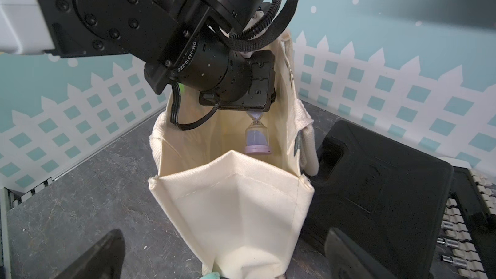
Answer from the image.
Give the lateral move that would center the gripper on the bag at x=232, y=205.
Answer:
6 mm to the right
How far ahead of the fingertips, in the direction they point, is the bag at x=232, y=205?
Answer:
87 mm
